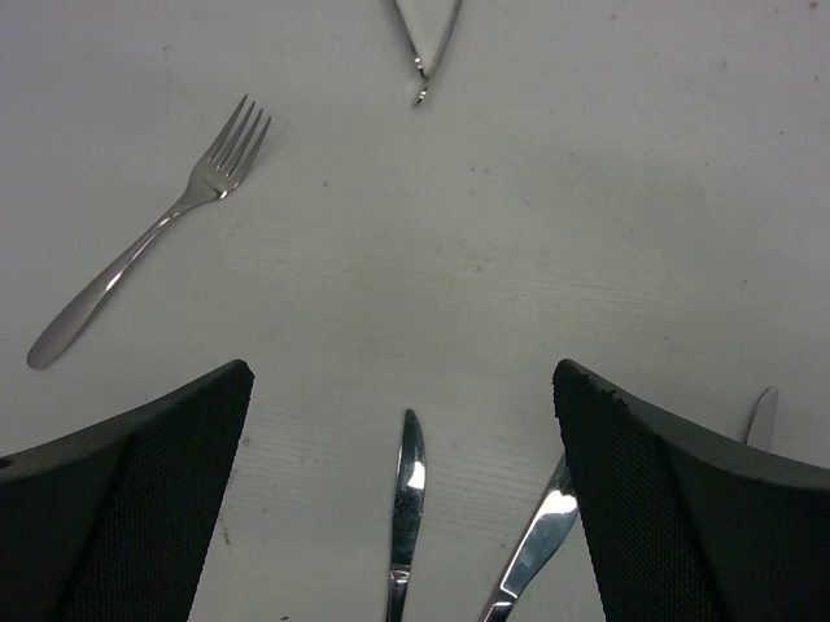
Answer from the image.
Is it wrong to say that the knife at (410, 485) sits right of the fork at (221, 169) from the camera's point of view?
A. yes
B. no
B.
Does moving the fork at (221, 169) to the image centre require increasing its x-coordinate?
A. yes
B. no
A.
